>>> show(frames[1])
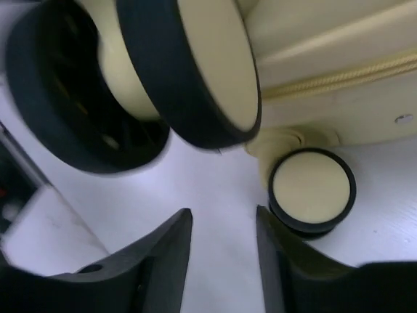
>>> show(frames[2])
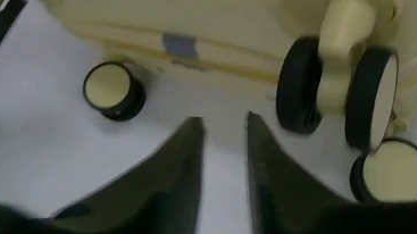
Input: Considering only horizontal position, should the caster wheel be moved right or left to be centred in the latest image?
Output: left
